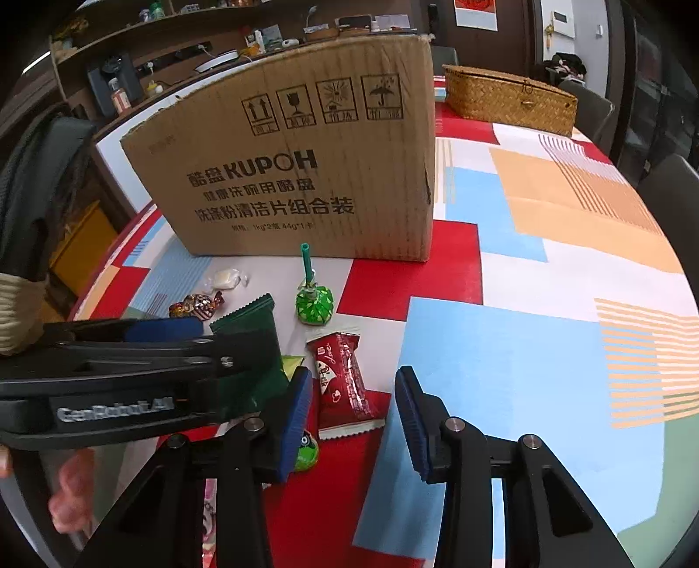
The range from the camera to the red snack packet located at (342,376) is 0.136 m.
The distance from the camera to the small green sweet located at (306,452) comes out to 0.114 m.
From where the picture was taken, the green-wrapped lollipop located at (315,303) is about 0.162 m away.
Between point (399,320) and the woven lidded basket located at (507,100), the one that lies farther from the camera is the woven lidded basket located at (507,100).
Depth-wise, of point (493,181) and point (521,274), the nearer is point (521,274).
When point (400,333) and point (445,430) are compared by camera distance, the farther is point (400,333).
